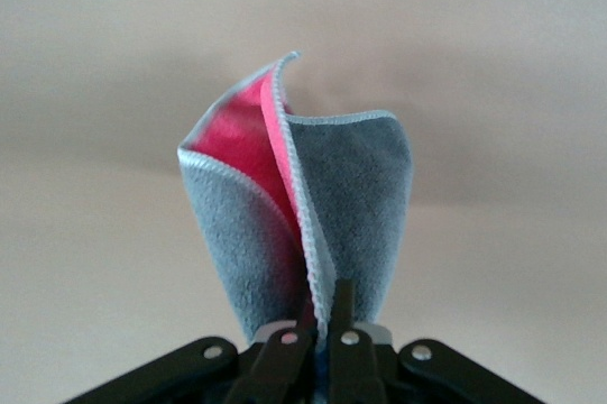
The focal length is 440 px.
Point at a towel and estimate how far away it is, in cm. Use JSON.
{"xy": [300, 196], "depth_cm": 16.9}
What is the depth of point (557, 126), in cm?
42.0
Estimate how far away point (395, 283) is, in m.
0.47
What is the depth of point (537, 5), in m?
0.38
